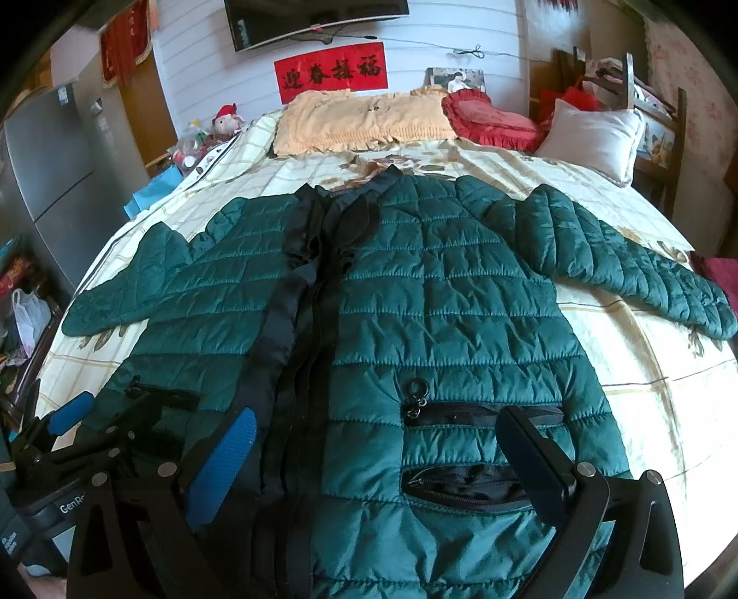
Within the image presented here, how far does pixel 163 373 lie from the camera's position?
0.21 meters

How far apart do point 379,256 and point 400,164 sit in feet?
1.24

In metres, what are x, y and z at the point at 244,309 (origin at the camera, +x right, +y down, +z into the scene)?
(-0.116, -0.016, 0.243)

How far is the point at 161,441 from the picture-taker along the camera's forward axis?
162 mm

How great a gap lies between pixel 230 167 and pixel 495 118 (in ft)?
3.11

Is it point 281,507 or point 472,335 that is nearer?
point 281,507

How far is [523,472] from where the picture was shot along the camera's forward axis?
78mm

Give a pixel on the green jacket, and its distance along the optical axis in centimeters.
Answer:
(443, 314), 21.8 centimeters

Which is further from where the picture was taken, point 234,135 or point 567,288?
point 234,135

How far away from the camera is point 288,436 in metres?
0.16

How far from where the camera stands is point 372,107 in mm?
812

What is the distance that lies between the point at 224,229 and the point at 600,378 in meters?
0.49

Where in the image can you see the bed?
(646, 369)

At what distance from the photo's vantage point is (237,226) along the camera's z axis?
1.203 feet

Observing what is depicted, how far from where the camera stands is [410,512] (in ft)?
0.41

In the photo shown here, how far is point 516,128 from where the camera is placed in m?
0.70

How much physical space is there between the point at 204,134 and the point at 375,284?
49.92 inches

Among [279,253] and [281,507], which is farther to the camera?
[279,253]

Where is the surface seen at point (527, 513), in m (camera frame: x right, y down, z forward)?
(0.084, 0.100, 0.111)
